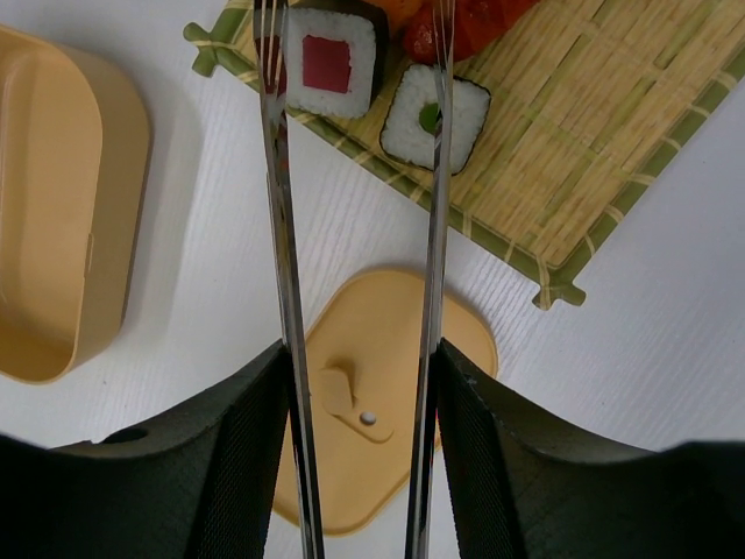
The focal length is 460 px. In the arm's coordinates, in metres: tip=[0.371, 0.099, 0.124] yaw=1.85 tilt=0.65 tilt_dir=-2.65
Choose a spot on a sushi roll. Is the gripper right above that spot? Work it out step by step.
Sushi roll: pixel (338, 37)
Where the gripper would land: (393, 277)
Gap right in the picture ≈ -0.020 m
Gap up in the picture ≈ 0.108 m
Picture right, in the arm's axes = (cos(yaw), sin(yaw)) = (cos(1.85), sin(1.85)) = (-0.276, 0.961)
Picture up, in the arm's axes = (-sin(yaw), cos(yaw)) = (-0.961, -0.276)
Move = gap right × picture right + gap up × picture up = -0.020 × (-0.276, 0.961) + 0.108 × (-0.961, -0.276) = (-0.098, -0.049) m
New position = tip + move = (0.371, 0.099) + (-0.098, -0.049) = (0.273, 0.050) m
Length of the move = √((-0.098)² + (-0.049)²) = 0.110 m
Lined up (within 0.02 m)? 0.110 ≥ 0.02, so no
